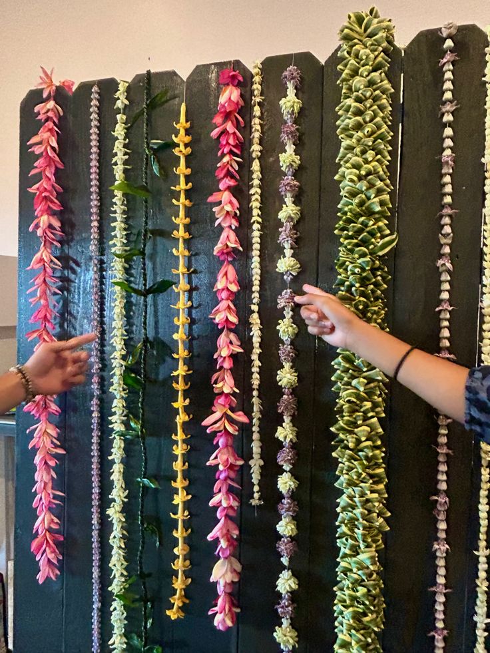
For the log: distance between the pink and white lei at x=226, y=352 and the hanging flower garland at x=369, y=306? Roughly is fine. Use a full sentence. A string stretched from the pink and white lei at x=226, y=352 to the hanging flower garland at x=369, y=306 would measure 11 inches.
Distance from camera: which is greater, the lavender flower lei at x=443, y=339 or the spot at x=104, y=168? Use a full sentence. Of the lavender flower lei at x=443, y=339 and the spot at x=104, y=168, the camera is farther from the spot at x=104, y=168.
Estimate the distance from the camera to the spot at x=99, y=498. Roughly is fine. Use a full sentence. From the lens, the spot at x=99, y=498 is about 44 inches away.
the depth at the hanging flower garland at x=369, y=306? Roughly is fine. Use a full sentence. Looking through the camera, the hanging flower garland at x=369, y=306 is about 37 inches away.
The beaded bracelet at x=24, y=382 is how far from the camera? Roughly is fine. Use a full sentence. From the lens, the beaded bracelet at x=24, y=382 is about 39 inches away.
